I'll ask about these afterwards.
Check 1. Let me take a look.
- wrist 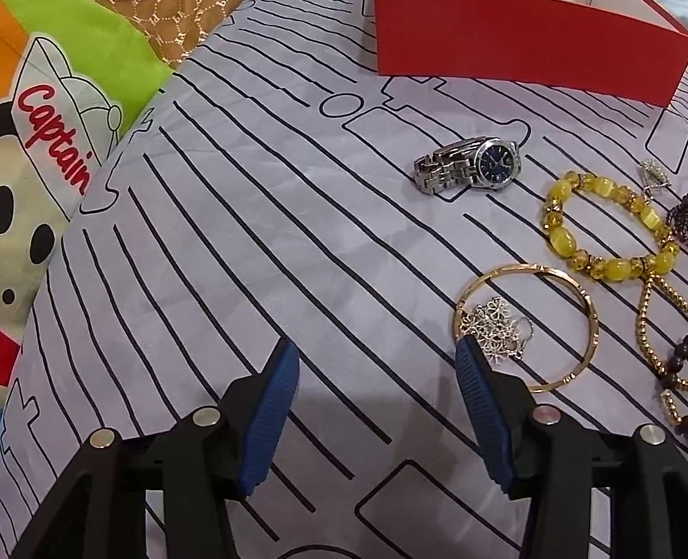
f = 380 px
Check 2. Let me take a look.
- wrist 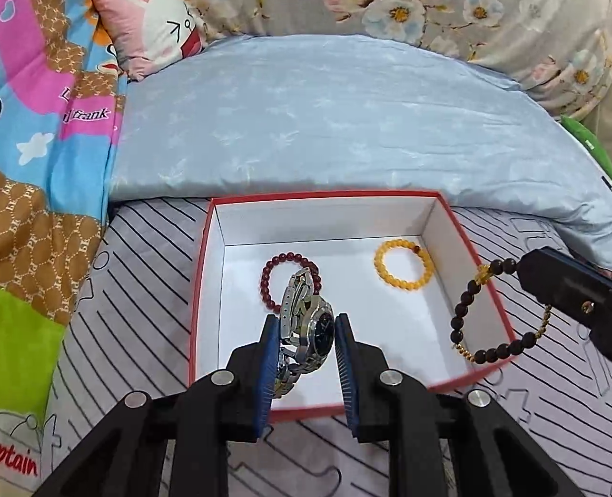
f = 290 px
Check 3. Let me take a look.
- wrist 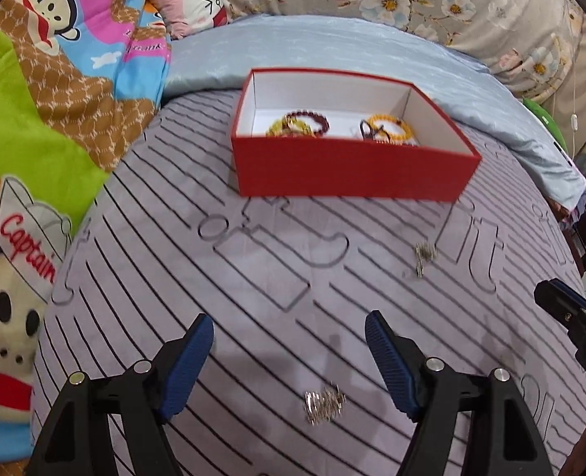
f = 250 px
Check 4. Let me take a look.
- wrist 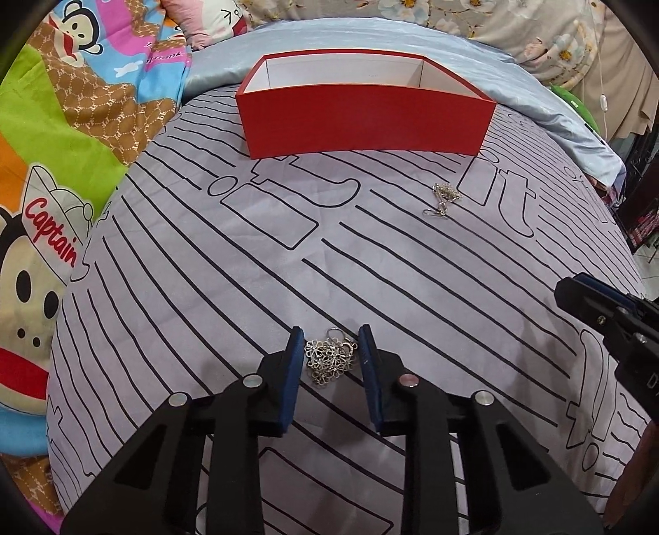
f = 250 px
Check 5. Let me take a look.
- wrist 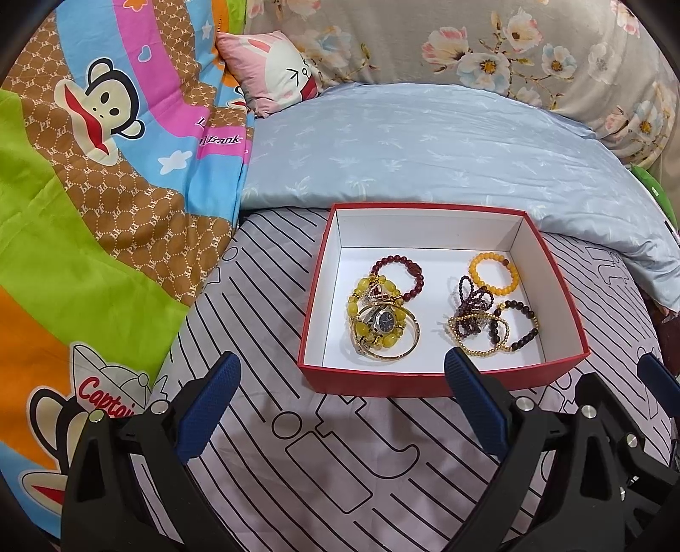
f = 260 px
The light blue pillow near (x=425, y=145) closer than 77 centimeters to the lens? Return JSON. {"result": true}
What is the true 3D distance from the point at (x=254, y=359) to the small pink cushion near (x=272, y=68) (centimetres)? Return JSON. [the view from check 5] {"result_cm": 83.4}
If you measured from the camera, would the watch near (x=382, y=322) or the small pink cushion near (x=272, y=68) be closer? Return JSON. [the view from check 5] {"result": "watch"}
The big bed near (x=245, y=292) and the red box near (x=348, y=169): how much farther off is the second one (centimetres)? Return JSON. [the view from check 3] {"result_cm": 2.6}
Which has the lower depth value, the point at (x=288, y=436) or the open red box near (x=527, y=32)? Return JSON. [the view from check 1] {"result": "point at (x=288, y=436)"}
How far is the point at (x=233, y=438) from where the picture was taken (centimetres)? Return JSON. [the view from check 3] {"result_cm": 11.5}
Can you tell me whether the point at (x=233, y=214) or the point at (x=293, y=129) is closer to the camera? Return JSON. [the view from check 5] {"result": "point at (x=233, y=214)"}
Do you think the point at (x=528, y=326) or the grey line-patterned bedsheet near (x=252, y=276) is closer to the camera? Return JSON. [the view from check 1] {"result": "point at (x=528, y=326)"}
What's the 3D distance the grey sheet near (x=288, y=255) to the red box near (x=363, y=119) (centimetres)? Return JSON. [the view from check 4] {"result_cm": 12.8}
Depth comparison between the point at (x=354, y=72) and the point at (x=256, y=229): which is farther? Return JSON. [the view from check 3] {"result": "point at (x=354, y=72)"}
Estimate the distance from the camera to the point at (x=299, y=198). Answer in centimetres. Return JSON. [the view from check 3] {"result_cm": 22.5}
